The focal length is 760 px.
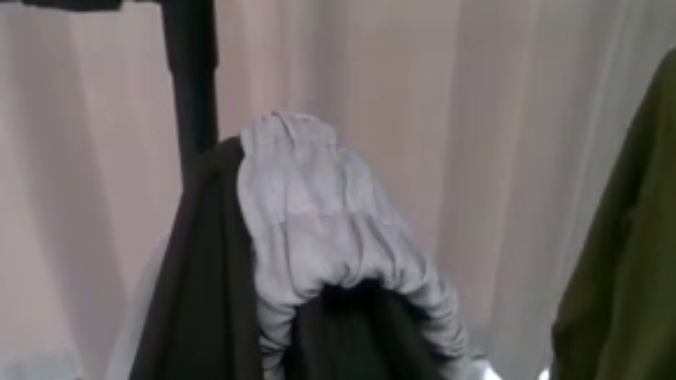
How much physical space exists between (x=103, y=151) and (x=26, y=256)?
9.88 inches

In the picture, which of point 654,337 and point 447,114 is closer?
point 654,337

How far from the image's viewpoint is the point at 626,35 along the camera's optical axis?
1160mm

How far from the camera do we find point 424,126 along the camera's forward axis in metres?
1.22

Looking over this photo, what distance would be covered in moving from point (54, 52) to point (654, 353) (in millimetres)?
867

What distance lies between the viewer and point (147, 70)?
43.18 inches

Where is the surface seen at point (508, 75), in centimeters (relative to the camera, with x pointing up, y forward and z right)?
(17.1, 118.4, 24.6)

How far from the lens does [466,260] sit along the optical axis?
139.9 cm

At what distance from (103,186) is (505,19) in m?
0.68

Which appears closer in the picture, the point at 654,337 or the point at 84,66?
the point at 654,337

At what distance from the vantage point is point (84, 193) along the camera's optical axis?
1212 millimetres

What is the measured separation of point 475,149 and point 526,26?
0.693ft

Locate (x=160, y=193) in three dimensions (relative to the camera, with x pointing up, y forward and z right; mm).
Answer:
(-7, 1241, -301)

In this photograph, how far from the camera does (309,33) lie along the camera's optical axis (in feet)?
3.59

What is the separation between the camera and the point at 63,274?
1244 millimetres

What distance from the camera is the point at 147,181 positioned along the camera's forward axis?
1236 mm

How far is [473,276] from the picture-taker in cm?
142.4

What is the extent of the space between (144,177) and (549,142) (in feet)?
2.15

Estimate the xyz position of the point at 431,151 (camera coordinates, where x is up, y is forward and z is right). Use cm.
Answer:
(6.0, 124.2, 14.2)

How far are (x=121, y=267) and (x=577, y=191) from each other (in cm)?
79.9
